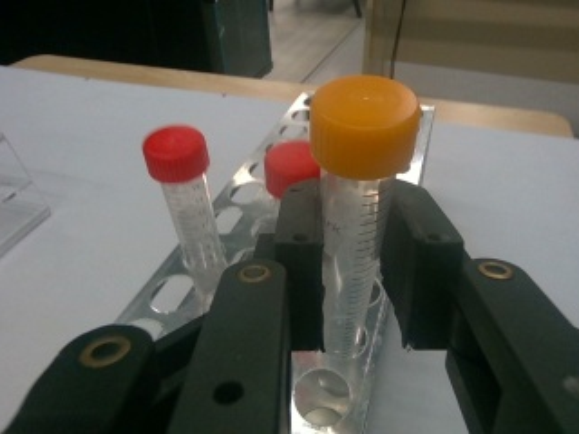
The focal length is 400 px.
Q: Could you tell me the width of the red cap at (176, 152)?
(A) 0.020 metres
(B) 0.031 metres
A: (A)
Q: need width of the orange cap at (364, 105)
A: 0.017 metres
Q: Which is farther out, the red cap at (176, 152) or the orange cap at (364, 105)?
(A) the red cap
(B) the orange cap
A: (A)
